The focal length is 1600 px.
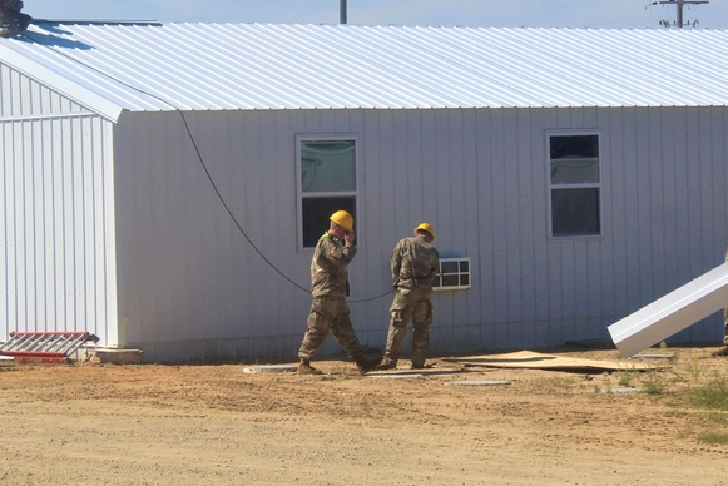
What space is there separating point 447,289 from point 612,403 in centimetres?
533

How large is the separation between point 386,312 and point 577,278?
2.70 meters

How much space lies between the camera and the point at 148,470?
1039 cm

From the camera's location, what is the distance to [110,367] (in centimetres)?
1687

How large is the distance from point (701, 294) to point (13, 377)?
22.8 feet

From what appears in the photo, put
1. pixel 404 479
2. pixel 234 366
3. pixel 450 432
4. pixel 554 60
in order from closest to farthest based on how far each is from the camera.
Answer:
pixel 404 479 < pixel 450 432 < pixel 234 366 < pixel 554 60

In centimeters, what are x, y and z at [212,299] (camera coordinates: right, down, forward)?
(-169, 64, 1778)

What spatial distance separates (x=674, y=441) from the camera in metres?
11.8

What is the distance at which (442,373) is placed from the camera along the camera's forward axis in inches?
647

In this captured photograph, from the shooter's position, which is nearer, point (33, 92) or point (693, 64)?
point (33, 92)

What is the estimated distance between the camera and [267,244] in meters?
18.1

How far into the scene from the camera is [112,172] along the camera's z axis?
667 inches

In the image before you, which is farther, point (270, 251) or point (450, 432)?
point (270, 251)

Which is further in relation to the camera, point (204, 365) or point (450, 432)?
point (204, 365)

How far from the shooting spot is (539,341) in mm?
19898

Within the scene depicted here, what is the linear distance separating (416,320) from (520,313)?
344 cm

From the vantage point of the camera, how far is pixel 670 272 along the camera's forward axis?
20.8 metres

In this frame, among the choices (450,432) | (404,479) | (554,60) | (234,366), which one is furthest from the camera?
(554,60)

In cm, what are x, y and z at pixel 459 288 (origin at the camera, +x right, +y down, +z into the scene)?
(113, 54, 1917)

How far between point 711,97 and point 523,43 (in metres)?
3.90

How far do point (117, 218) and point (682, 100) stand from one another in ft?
26.2

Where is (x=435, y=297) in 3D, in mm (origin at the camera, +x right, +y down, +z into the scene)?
(847, 646, 19115)

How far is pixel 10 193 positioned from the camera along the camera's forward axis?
60.5ft
